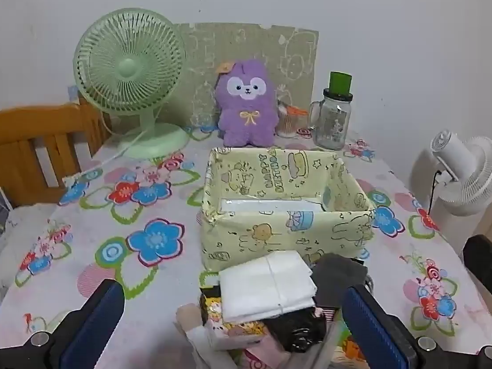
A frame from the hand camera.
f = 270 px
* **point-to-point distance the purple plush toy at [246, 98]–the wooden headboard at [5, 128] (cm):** 76
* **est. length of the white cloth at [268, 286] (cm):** 9
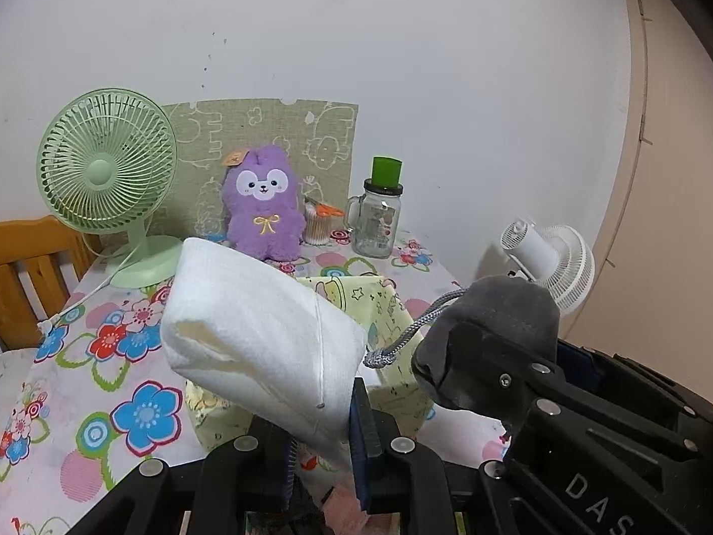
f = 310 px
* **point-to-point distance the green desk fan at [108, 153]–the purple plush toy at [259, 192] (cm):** 26
